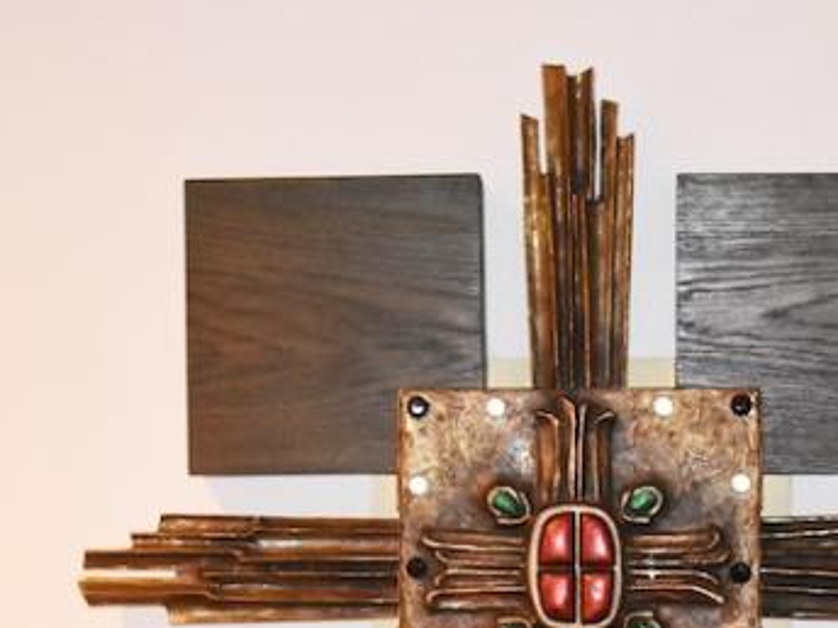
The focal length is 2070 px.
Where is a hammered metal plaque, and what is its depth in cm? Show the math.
Pixel: (578, 568)
Edges: (403, 529), (756, 609)
Span in the image = √((756 − 403)² + (609 − 529)²) = 362 px
True span ≈ 21.8 cm
Depth = focal length × true span / span in the image = 2070 × 21.8 / 362 = 124.7 cm
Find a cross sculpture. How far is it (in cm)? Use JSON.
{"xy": [580, 570], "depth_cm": 122.3}
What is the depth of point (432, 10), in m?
1.327
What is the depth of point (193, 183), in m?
1.305
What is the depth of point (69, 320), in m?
1.344
